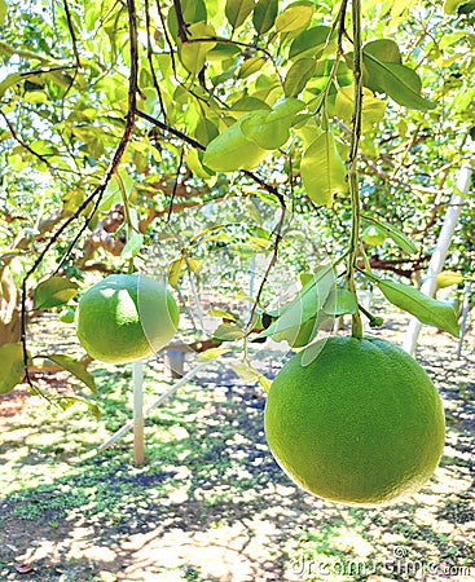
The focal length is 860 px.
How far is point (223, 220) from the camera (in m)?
1.271
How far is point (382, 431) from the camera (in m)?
0.883
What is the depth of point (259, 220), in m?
1.285
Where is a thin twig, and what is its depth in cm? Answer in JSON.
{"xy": [175, 186], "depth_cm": 123.6}
